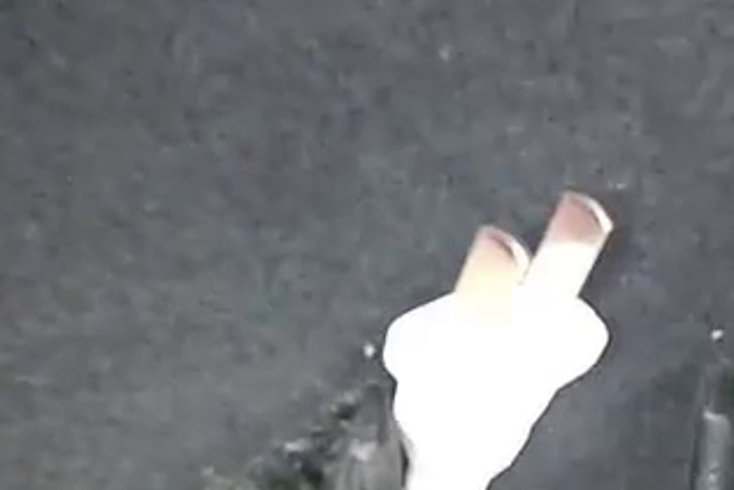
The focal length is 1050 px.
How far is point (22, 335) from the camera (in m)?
0.12
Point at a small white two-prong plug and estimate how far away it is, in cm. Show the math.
Location: (477, 372)
Opposite edges: (404, 314), (540, 415)
Size in the image = √((540 − 404)² + (415 − 314)²) = 169 px
Real size ≈ 2.0 cm
Distance from the camera = focal length × real size ÷ size in the image = 1050 × 2.0 ÷ 169 = 12.4 cm
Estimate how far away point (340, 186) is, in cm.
11.3
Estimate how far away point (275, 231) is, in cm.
11.4
